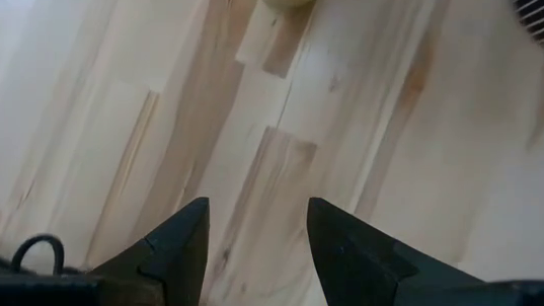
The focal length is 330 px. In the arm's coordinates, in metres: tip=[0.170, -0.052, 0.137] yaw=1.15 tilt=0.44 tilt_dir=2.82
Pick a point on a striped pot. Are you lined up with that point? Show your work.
Striped pot: at (536, 1)
Spot straight below the gripper: (255, 196)
Offset right in the image ≈ 0.205 m
Offset up in the image ≈ 0.143 m
Image right, in the arm's axes = (cos(yaw), sin(yaw)) = (cos(1.15), sin(1.15)) = (0.408, 0.913)
Image up, in the arm's axes = (-sin(yaw), cos(yaw)) = (-0.913, 0.408)
Move = offset right * image right + offset up * image up = 0.205 * (0.408, 0.913) + 0.143 * (-0.913, 0.408) = (-0.047, 0.246) m
Target = tip + move = (0.170, -0.052) + (-0.047, 0.246) = (0.123, 0.194) m
Length of the move = sqrt((-0.047)^2 + 0.246^2) = 0.250 m
Lined up (within 0.02 m)? 0.250 >= 0.02, so no
